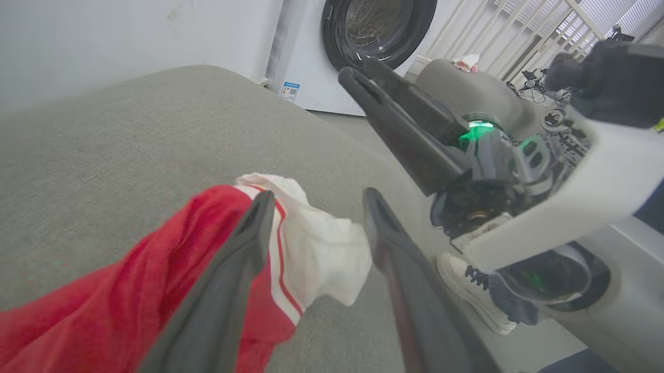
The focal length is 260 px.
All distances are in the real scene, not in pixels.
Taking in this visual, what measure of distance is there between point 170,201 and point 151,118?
13.8 centimetres

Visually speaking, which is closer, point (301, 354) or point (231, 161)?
point (301, 354)

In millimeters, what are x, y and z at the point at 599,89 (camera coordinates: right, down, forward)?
(136, -45, 121)

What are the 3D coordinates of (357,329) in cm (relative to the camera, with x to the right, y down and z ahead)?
(2.5, 14.4, 23.9)

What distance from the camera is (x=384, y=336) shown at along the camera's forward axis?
0.247m

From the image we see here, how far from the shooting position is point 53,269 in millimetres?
164

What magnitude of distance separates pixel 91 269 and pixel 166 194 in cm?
8.4

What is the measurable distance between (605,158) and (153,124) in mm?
395

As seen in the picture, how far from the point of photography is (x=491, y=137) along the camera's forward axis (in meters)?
0.161

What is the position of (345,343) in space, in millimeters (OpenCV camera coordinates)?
(12, 148, 225)

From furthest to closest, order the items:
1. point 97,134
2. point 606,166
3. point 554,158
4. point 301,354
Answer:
point 97,134, point 301,354, point 554,158, point 606,166

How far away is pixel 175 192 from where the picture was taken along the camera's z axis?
24.6cm

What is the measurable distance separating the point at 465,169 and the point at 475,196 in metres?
0.017

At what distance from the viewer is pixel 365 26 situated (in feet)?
3.251

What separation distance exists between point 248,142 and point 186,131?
7.5 cm

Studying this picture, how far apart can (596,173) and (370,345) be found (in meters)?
0.219

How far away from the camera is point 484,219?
13.8 centimetres

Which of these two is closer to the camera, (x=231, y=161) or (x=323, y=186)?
(x=231, y=161)

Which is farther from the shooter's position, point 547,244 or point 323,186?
point 323,186

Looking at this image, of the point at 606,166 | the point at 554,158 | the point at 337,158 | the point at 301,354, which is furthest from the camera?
the point at 337,158

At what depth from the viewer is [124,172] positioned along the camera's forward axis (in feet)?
0.785

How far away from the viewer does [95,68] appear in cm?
44.1

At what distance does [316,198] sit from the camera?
1.081 feet
